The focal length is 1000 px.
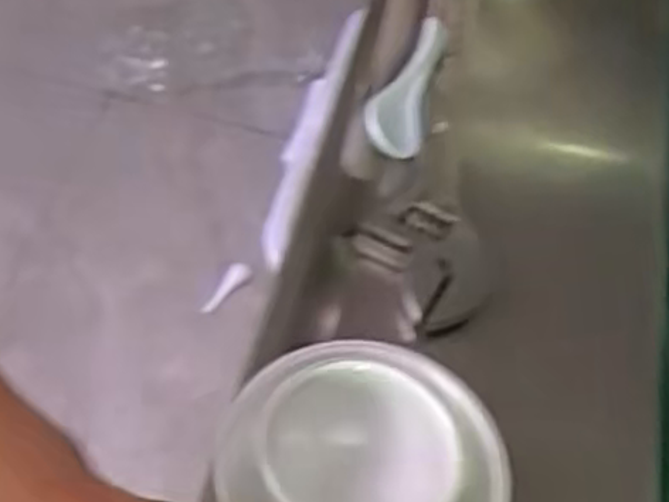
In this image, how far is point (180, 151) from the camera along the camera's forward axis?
1.765 metres

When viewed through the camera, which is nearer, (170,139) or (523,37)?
(523,37)

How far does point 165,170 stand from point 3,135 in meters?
0.332

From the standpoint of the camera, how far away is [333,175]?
1.859ft

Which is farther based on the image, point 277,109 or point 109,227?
point 277,109

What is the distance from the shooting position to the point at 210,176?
69.14 inches

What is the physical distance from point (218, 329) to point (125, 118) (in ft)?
1.614

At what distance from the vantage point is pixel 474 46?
2.345 ft

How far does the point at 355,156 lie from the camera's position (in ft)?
1.849

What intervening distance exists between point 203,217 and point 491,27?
1.018 metres

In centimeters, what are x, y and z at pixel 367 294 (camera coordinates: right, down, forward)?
(1.8, 2.3, 54.2)

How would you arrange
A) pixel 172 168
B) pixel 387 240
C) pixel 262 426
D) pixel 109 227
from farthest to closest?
pixel 172 168, pixel 109 227, pixel 387 240, pixel 262 426

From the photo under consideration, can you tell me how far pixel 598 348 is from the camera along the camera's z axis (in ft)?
1.616

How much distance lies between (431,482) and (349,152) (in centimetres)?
21.0

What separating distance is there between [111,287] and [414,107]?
1.081m

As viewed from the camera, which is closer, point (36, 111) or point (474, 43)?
point (474, 43)

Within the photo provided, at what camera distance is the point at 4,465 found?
26.5 cm

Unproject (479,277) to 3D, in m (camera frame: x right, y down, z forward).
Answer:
(0.073, 0.013, 0.508)

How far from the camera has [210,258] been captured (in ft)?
5.236

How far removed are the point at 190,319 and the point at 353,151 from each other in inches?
40.57

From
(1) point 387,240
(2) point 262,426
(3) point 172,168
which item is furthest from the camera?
(3) point 172,168

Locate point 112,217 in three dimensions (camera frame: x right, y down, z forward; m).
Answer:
(-0.362, -0.054, 1.603)

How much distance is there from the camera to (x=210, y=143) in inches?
70.18
